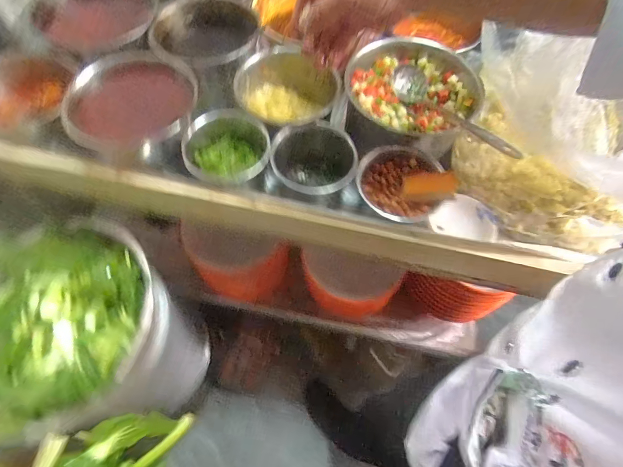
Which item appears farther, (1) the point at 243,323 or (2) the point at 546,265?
(1) the point at 243,323

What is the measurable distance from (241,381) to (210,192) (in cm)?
84.1

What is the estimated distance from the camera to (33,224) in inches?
24.59

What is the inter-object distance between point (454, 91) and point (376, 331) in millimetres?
559

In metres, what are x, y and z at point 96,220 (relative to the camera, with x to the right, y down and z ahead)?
(-0.384, -0.023, 0.625)

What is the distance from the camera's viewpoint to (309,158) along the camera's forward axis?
0.534m

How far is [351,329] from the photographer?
85.4 centimetres

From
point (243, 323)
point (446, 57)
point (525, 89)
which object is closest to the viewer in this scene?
point (525, 89)

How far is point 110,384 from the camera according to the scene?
52.5 cm

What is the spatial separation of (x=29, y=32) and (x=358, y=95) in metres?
0.498

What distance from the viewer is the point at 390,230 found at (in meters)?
0.441

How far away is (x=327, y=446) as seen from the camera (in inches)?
42.89

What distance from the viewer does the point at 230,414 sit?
113.5 cm

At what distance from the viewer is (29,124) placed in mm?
496

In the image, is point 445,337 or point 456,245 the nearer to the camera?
point 456,245

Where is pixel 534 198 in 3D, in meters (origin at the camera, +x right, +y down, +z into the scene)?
(0.311, -0.048, 0.487)

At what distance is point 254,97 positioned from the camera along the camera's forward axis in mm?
561

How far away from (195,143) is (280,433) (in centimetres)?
100.5

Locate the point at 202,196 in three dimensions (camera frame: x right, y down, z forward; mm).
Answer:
(-145, -50, 464)

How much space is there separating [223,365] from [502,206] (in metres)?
0.933

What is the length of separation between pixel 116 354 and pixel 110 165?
0.287 meters

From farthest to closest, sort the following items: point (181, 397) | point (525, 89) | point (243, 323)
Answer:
point (243, 323), point (181, 397), point (525, 89)
